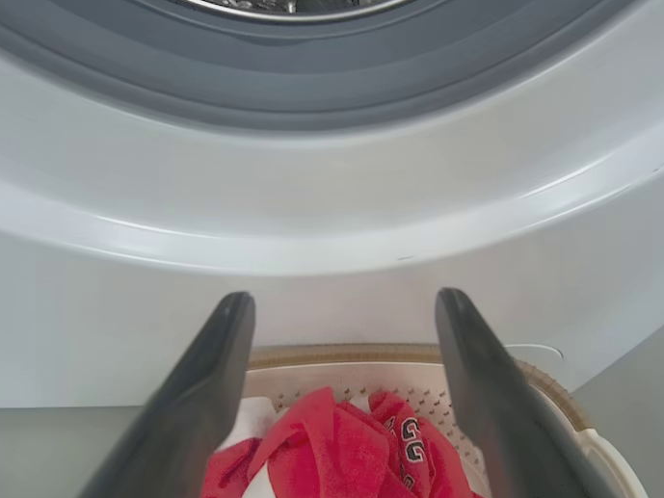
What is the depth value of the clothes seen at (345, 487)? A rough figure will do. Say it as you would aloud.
twenty-five centimetres
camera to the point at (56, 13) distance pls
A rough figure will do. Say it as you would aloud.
eighteen centimetres
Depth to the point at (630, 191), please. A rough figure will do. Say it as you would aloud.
twenty-three centimetres
